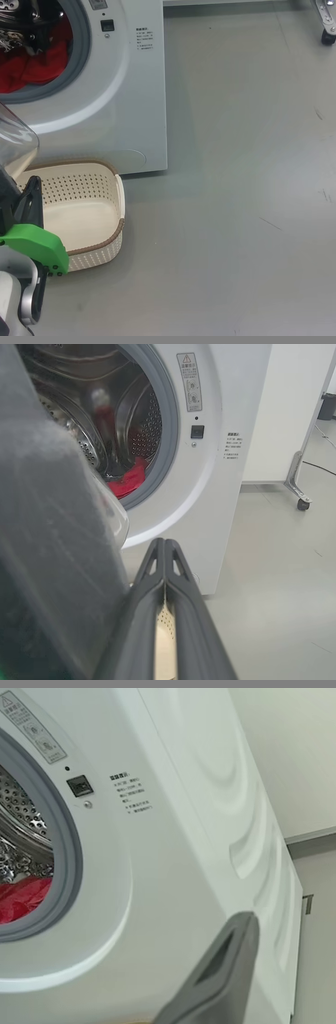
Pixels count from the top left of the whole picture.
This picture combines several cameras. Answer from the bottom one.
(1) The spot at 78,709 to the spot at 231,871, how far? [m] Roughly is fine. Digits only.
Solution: 0.26
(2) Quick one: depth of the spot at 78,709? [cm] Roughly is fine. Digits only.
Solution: 52
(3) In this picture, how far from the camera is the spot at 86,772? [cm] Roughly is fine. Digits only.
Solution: 57
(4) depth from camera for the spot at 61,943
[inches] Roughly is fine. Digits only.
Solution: 27
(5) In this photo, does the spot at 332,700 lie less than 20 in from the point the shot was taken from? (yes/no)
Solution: no
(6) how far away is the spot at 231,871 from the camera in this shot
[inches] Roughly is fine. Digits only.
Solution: 25
